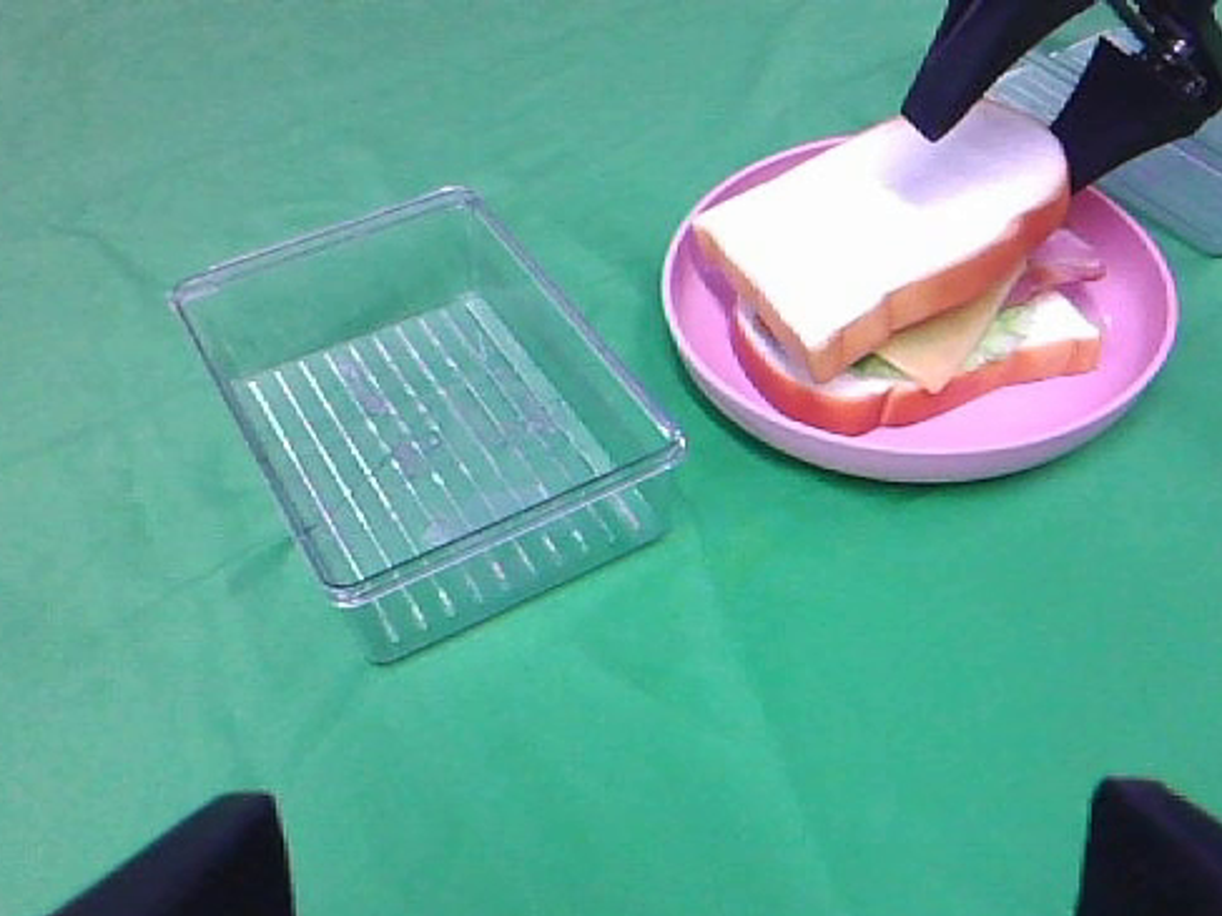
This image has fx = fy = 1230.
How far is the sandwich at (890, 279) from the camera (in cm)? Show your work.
Actual size ≈ 13.8 cm
Edge pixels: (730, 335), (1062, 219)
Size in the image = √((1062 - 730)² + (335 - 219)²) = 352 px
Depth = focal length · actual size / size in the image = 1230 · 13.8 / 352 = 48.2 cm
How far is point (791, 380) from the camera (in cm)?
49.1
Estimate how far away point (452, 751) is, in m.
0.411
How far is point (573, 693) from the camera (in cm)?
42.5
